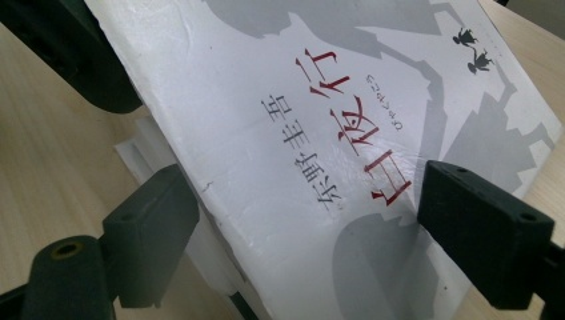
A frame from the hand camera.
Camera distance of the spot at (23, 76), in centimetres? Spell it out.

seventeen centimetres

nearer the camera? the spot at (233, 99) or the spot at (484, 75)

the spot at (233, 99)

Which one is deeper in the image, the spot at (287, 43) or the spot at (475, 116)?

the spot at (475, 116)

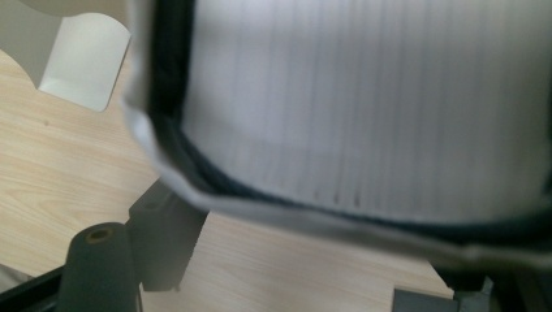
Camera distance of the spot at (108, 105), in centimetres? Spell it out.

twenty-seven centimetres

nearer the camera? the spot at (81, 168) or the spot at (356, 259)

the spot at (356, 259)

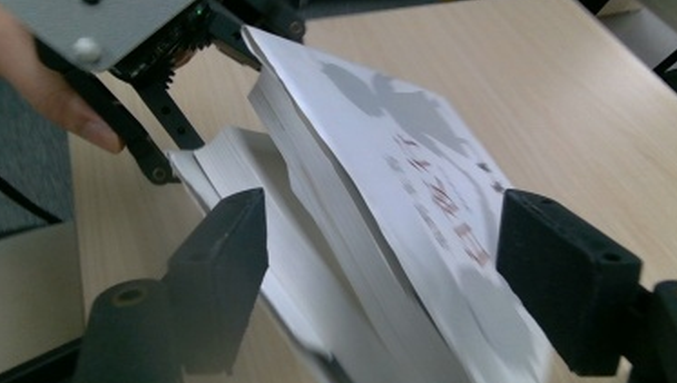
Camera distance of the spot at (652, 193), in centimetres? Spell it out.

thirty-six centimetres

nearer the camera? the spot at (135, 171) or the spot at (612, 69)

the spot at (135, 171)

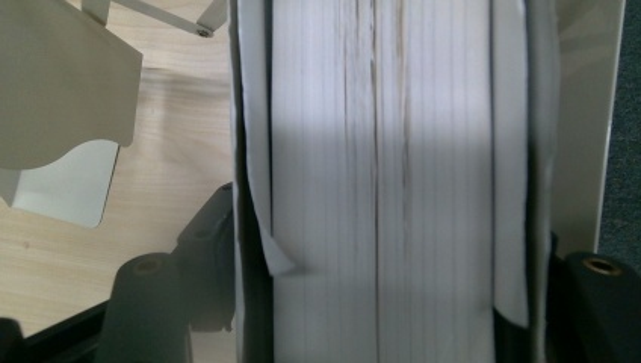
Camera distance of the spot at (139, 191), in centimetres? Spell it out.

twenty-eight centimetres

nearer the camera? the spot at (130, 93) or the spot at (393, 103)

the spot at (393, 103)

